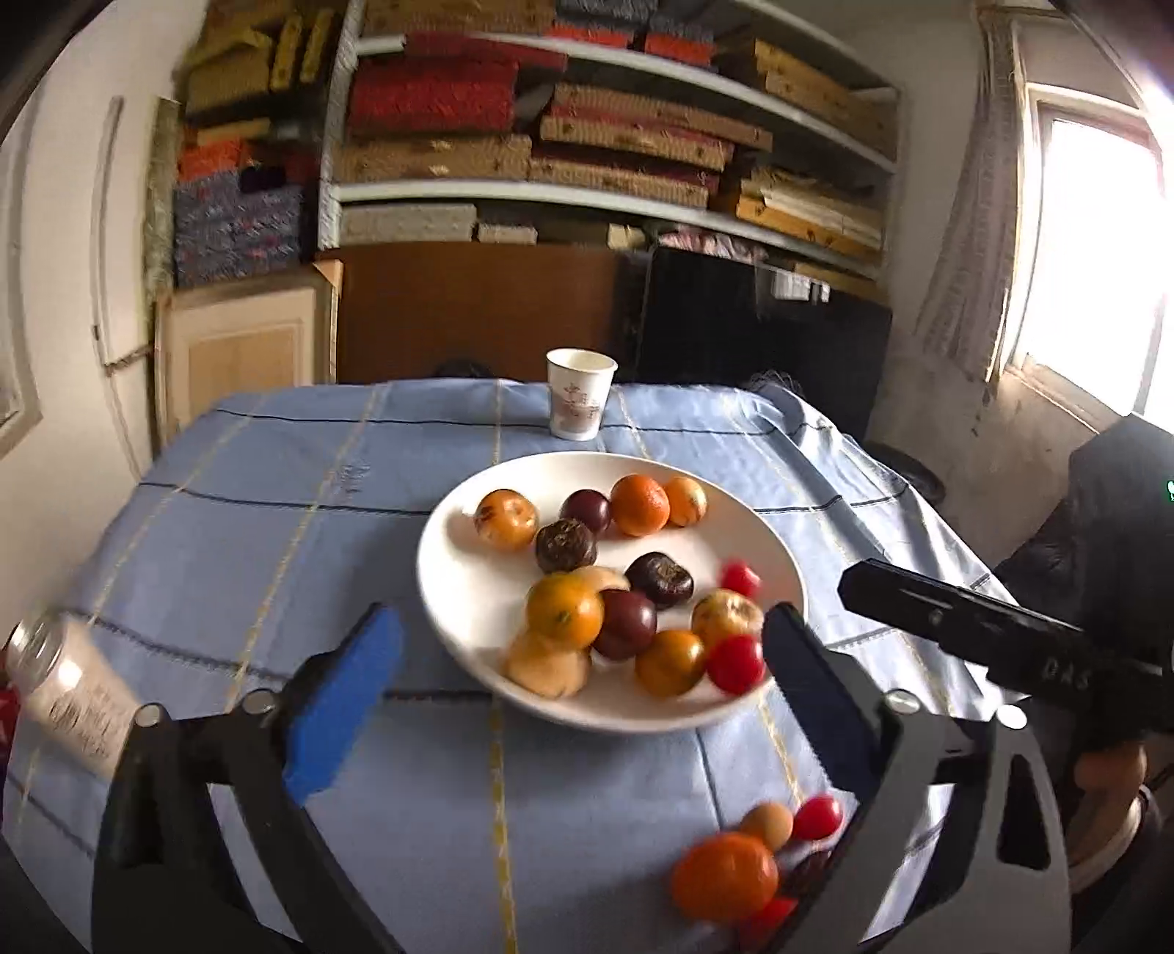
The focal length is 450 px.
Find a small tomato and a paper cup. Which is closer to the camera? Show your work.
Small tomato: at (819, 817), depth ≈ 15.1 cm
Paper cup: at (580, 393), depth ≈ 45.0 cm
Compare the depths: 15.1 < 45.0
Closer to the camera: small tomato
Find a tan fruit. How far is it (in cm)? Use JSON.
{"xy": [767, 826], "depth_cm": 14.9}
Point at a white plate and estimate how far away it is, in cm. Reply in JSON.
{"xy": [464, 511], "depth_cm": 31.4}
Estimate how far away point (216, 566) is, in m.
0.251
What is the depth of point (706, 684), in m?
0.227
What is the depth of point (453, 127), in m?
0.833
